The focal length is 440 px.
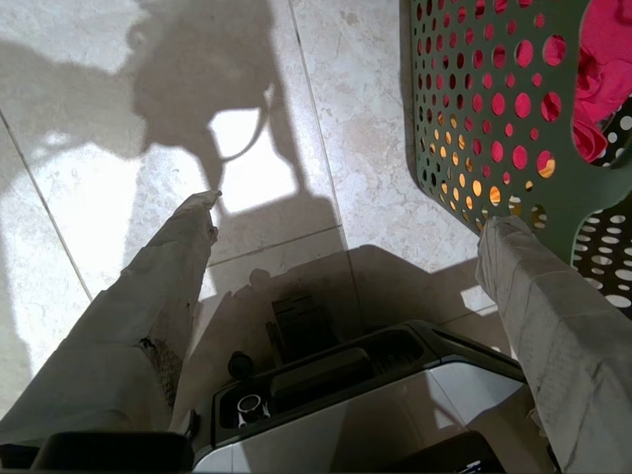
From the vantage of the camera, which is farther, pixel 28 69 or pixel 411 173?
pixel 411 173

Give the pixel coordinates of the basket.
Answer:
(482, 131)

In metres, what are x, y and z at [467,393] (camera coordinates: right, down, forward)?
(0.150, 0.155, 0.436)

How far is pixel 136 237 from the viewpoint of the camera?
1.856 feet

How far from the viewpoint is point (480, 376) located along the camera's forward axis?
0.432 meters

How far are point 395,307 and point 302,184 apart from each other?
0.255 metres

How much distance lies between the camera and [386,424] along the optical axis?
41.9 cm

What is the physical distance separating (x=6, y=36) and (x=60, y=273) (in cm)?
27.4

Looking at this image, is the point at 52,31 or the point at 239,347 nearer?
the point at 52,31

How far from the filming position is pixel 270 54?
1.800ft

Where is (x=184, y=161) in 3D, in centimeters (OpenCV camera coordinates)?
(-16.6, -9.5, 55.2)

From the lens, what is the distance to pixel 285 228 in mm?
615

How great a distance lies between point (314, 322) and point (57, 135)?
0.376 m

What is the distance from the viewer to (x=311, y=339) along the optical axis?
1.749ft

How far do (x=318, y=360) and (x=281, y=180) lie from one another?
250mm

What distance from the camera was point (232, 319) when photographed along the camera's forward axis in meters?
0.624

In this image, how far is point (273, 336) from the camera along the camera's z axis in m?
0.578

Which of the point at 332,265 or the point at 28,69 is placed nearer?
the point at 28,69
